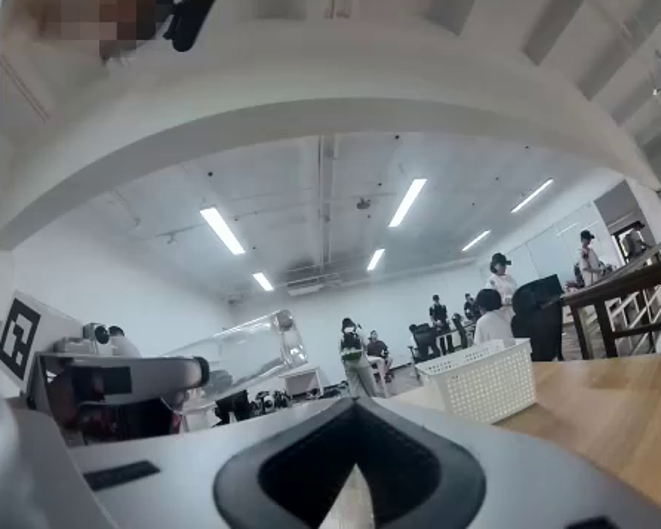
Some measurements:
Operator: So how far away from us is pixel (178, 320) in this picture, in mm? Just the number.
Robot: 3684
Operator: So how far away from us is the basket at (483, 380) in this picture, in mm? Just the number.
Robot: 500
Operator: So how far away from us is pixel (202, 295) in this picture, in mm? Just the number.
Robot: 4745
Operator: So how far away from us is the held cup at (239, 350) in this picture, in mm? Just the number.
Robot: 169
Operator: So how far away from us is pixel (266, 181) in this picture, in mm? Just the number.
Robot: 3057
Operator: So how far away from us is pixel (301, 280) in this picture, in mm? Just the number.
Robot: 6066
